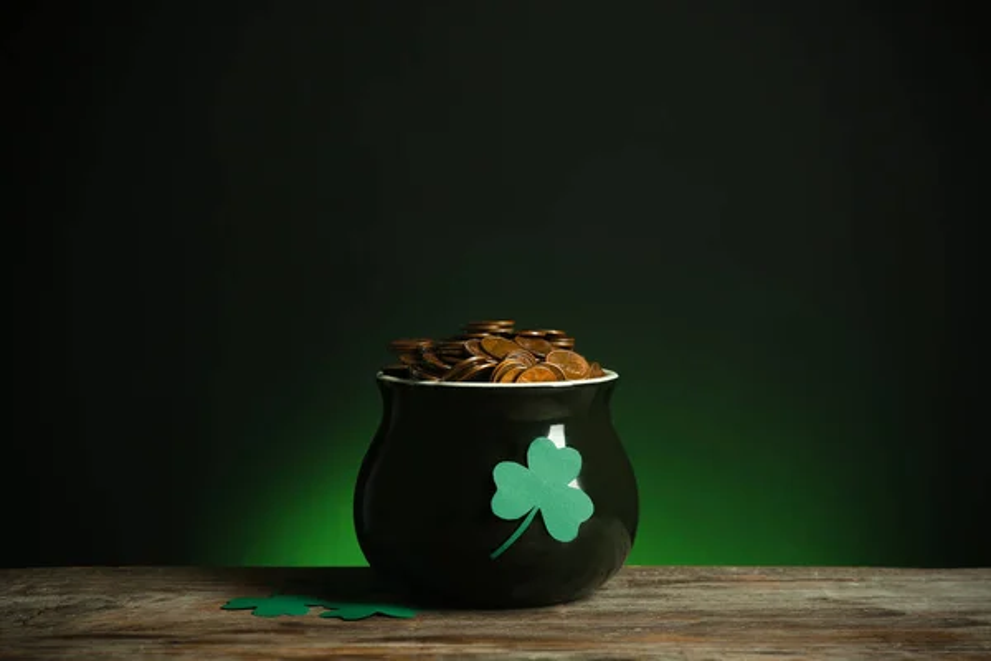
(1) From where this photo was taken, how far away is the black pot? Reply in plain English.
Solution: Roughly 74.9 centimeters.
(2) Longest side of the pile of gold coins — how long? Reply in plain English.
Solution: Around 9.6 centimeters long.
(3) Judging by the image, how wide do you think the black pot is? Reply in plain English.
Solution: About 12.2 centimeters.
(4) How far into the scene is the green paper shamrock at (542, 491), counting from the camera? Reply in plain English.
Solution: It's roughly 75.1 centimeters from the lens.
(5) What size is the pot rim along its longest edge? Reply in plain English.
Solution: Probably 11.3 centimeters.
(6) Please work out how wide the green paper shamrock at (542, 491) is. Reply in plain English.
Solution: The green paper shamrock at (542, 491): about 4.4 centimeters.
